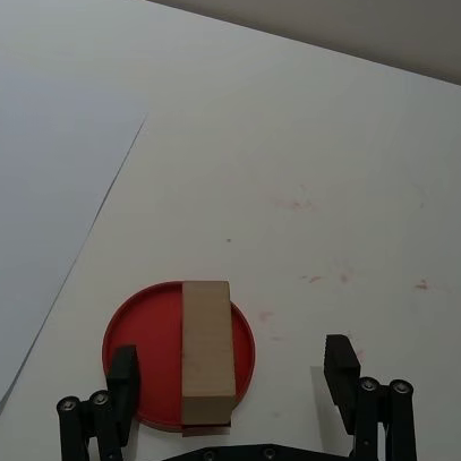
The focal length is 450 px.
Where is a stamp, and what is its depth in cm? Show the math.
Location: (206, 351)
Endpoints: (208, 281), (208, 424)
Size in pixels = 424 − 281 = 143 px
Real size ≈ 5.6 cm
Distance = focal length × real size ÷ size in pixels = 450 × 5.6 ÷ 143 = 17.6 cm
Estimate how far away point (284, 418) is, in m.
0.18
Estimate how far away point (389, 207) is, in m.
0.27
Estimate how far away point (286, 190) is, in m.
0.27
